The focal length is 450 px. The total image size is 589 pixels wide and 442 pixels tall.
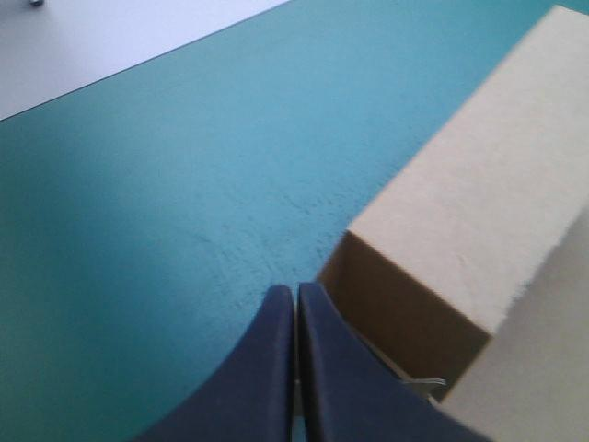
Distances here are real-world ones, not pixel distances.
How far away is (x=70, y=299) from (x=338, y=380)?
0.391 meters

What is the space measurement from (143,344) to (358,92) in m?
0.342

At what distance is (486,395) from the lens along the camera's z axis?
365 mm

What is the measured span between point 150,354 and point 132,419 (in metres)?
0.049

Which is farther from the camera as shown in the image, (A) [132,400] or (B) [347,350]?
(A) [132,400]

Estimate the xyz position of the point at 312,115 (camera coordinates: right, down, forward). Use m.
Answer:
(0.024, -0.092, 0.502)

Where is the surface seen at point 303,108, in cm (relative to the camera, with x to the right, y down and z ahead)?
(1.4, -10.1, 50.8)

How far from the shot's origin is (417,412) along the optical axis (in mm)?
64

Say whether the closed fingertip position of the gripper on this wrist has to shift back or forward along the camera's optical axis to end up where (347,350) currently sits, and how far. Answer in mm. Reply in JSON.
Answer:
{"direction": "back", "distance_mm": 36}

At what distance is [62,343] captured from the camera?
38.4 centimetres

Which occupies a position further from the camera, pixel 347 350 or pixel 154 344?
pixel 154 344

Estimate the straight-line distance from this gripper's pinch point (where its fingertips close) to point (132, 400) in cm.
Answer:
30.2

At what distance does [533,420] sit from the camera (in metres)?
0.356

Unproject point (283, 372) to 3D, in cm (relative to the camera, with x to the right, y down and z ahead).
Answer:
(-0.1, 3.0, 7.9)

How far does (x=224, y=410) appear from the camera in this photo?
6.6 cm

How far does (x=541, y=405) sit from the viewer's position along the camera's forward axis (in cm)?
36.1

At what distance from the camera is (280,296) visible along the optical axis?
4.22 inches

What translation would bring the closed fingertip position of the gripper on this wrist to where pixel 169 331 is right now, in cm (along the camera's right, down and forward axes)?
(-10.5, 8.3, 27.0)

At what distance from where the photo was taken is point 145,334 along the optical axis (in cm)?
38.9

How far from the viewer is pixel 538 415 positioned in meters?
0.358
